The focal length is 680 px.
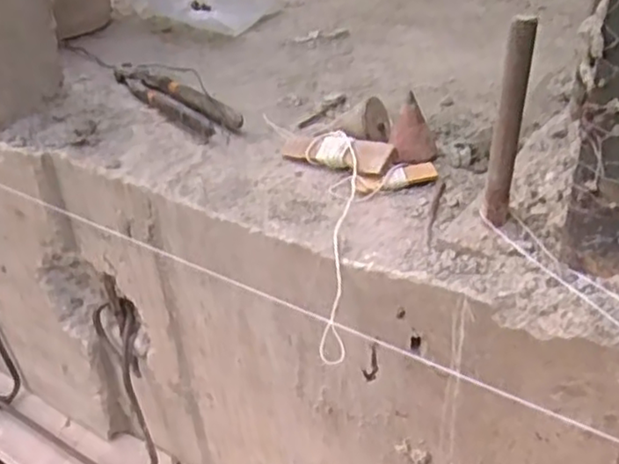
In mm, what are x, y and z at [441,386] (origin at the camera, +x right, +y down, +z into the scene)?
(90, 105, 466)

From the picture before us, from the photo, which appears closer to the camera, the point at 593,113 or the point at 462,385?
the point at 593,113

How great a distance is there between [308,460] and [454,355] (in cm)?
22.6

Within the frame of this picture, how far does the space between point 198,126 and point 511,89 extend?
12.19 inches

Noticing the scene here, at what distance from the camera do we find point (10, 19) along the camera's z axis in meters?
0.624

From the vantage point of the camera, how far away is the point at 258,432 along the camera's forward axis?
2.124 ft

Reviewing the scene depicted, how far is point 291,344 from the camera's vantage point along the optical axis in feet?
1.768

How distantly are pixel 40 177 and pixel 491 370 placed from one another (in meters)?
0.425

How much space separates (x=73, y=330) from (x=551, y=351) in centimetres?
52.1

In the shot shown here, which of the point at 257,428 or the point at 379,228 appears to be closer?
the point at 379,228

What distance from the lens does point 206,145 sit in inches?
23.97

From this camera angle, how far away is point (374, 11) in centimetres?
94.0

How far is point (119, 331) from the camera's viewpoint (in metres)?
0.709

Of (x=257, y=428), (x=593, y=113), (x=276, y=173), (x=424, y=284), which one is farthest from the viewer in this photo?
(x=257, y=428)

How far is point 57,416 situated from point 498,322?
2.100ft

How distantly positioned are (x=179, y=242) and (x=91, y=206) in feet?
0.349

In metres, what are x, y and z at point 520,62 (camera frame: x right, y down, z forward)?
(0.117, -0.093, 0.380)

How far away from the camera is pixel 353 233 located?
483 mm

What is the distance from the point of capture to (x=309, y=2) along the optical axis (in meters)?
0.991

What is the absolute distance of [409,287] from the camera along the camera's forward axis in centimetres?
43.8

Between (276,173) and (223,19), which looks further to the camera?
(223,19)

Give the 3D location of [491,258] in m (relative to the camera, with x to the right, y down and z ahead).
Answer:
(0.112, 0.017, 0.425)

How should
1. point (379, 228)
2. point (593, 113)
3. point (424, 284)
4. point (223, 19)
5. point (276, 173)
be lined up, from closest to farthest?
point (593, 113)
point (424, 284)
point (379, 228)
point (276, 173)
point (223, 19)
